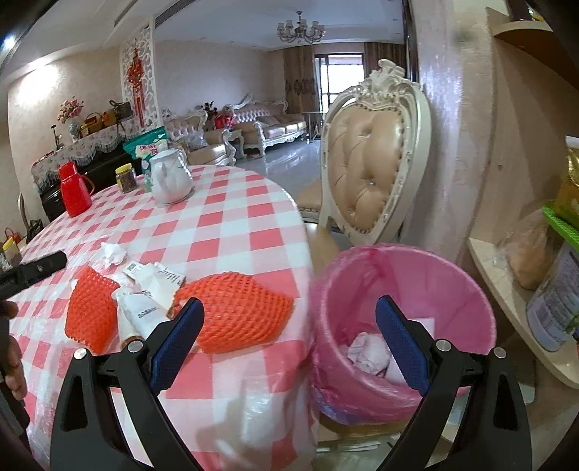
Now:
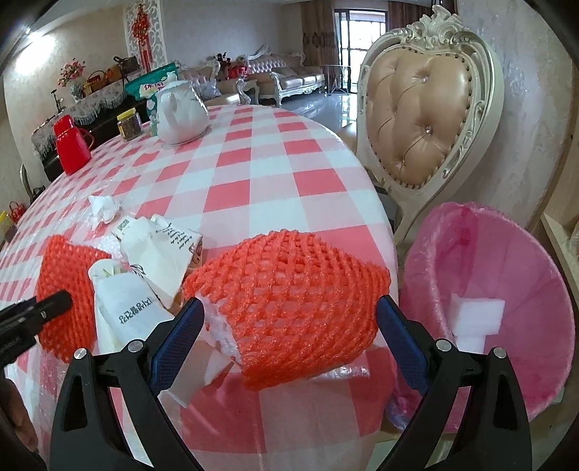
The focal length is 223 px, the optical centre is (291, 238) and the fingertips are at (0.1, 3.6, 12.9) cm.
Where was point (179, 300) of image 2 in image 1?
[171, 312]
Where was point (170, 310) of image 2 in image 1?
[166, 316]
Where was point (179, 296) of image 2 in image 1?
[171, 309]
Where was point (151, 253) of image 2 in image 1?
[154, 284]
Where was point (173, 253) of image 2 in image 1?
[167, 285]
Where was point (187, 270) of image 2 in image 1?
[175, 294]
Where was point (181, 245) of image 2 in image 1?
[173, 280]
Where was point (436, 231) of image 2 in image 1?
[337, 269]
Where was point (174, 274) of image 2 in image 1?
[168, 296]
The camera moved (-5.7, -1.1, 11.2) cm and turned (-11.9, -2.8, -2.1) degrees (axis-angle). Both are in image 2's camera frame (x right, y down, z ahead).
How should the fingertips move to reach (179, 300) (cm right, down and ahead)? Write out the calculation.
Same point in image 1: (171, 312)
Lens distortion: too large to triangulate
Depth by eye ≈ 14.4 cm
Right of the camera ≈ -8.2 cm
Down from the camera ≈ 4.5 cm
From the fingertips = (right, down, depth) - fingertips = (-8.2, 4.5, 14.4) - (0.1, 3.6, 12.9) = (-8.3, 0.9, 1.5) cm
Between the fingers? no
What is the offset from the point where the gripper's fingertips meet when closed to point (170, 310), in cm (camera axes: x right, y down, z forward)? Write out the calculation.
Same point in image 1: (166, 316)
Lens distortion: too large to triangulate
Depth by eye ≈ 13.7 cm
Right of the camera ≈ -8.7 cm
Down from the camera ≈ 5.1 cm
From the fingertips = (right, down, depth) - fingertips = (-8.7, 5.1, 13.7) - (0.1, 3.6, 12.9) = (-8.8, 1.5, 0.8) cm
Between the fingers? no
